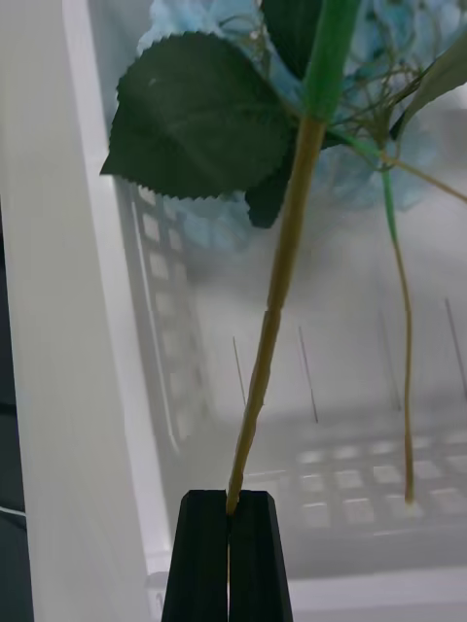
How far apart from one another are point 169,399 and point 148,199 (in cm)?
13.2

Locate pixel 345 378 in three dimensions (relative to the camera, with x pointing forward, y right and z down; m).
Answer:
(0.285, 0.086, 0.050)

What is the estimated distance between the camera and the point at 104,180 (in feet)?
0.700

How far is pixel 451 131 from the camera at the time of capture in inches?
11.12

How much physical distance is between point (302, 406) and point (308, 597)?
13.1 cm

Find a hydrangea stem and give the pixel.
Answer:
[282, 282]

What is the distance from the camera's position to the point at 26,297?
338 millimetres

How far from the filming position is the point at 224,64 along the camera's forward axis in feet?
0.616

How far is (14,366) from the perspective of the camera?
0.337 meters

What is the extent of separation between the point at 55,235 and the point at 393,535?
332 millimetres

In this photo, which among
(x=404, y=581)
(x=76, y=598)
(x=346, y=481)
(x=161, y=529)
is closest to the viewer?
(x=404, y=581)

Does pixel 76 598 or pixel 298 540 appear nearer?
pixel 298 540

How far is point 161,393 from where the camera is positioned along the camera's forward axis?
0.717 feet

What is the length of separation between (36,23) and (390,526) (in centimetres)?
48.9

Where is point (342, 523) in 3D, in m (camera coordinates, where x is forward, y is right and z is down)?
(0.209, 0.062, 0.118)

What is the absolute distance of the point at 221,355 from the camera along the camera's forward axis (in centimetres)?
30.0

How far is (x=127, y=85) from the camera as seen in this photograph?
19.5 cm

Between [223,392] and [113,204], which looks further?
[223,392]
